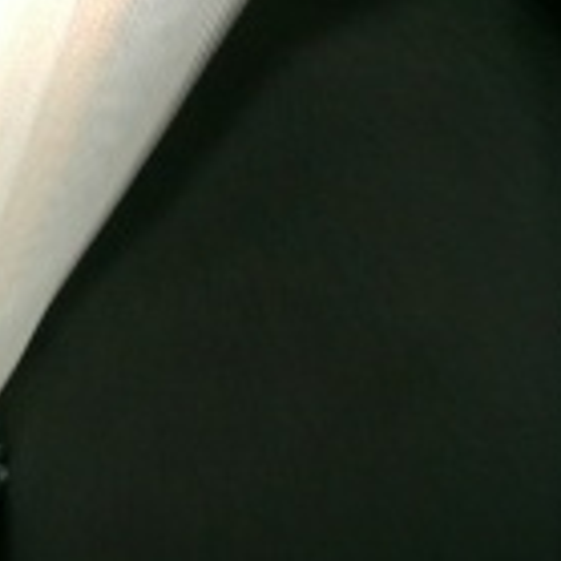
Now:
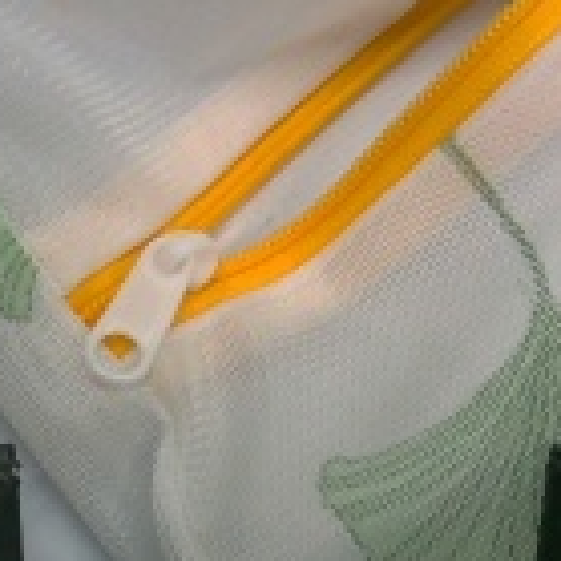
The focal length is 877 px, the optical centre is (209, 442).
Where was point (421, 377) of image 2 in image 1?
out of view
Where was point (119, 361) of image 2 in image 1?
out of view
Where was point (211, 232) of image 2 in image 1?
out of view
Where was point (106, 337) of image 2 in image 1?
out of view
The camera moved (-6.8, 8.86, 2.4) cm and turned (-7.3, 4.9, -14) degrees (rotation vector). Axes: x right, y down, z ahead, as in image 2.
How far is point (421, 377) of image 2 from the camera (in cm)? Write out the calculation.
In image 1: out of view, so can't triangulate
Depth: about 10.3 cm
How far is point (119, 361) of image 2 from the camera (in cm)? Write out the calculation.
In image 1: out of view, so can't triangulate
Depth: about 9.5 cm
